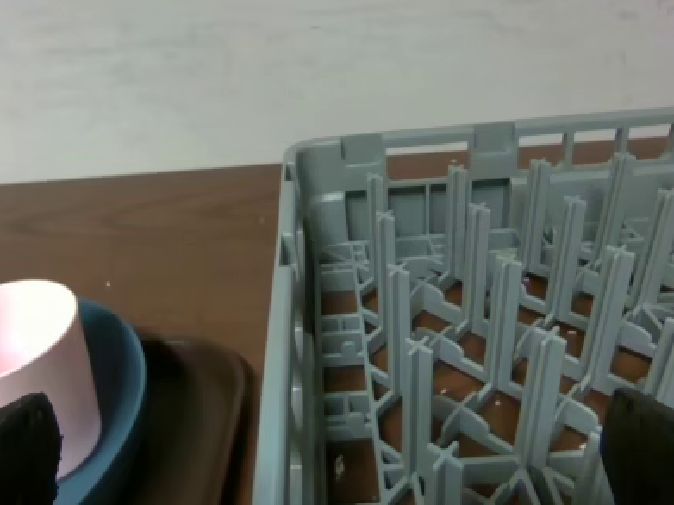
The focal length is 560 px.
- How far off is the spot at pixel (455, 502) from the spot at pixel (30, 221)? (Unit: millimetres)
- Just about 495 millimetres.
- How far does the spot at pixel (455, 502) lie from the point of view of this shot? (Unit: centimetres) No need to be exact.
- I'd estimate 20 centimetres.
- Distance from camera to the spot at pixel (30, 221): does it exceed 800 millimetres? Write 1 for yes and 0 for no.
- 0
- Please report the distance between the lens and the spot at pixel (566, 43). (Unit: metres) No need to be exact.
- I'd estimate 0.55 metres.
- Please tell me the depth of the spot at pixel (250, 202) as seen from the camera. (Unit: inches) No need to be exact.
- It's about 21 inches away.
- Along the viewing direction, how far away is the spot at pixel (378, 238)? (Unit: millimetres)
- Approximately 344 millimetres.
